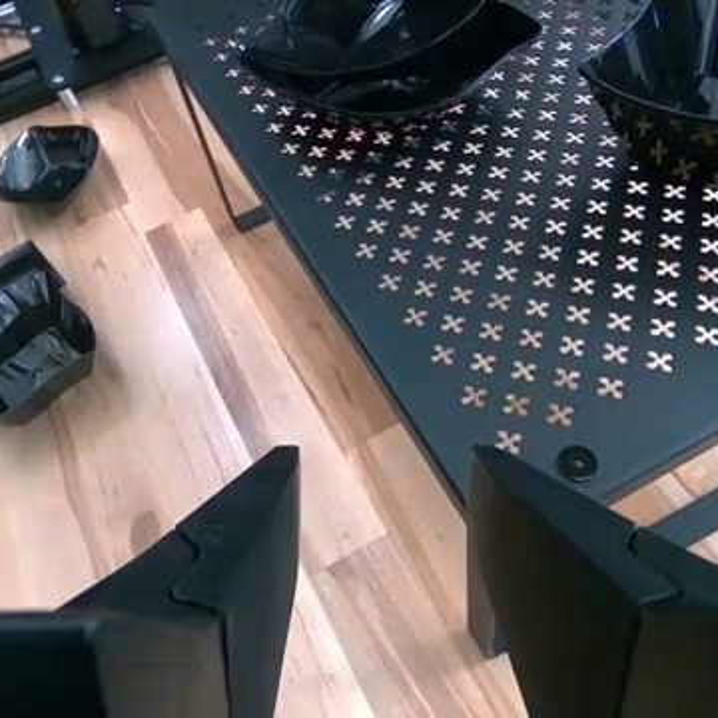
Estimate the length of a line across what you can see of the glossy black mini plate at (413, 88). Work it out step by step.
True span ~ 8.9 cm
Opposite edges: (284, 95), (524, 44)
Span in the image = sqrt((524 - 284)**2 + (95 - 44)**2) = 245 px
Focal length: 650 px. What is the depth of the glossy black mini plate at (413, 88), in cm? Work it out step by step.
Distance = focal length * true span / span in the image = 650 * 8.9 / 245 = 23.6 cm
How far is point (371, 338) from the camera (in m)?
0.193
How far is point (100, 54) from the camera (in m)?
0.580
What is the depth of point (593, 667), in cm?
6.6
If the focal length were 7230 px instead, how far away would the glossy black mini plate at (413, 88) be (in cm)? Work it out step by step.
Distance = focal length * true span / span in the image = 7230 * 8.9 / 245 = 262.6 cm
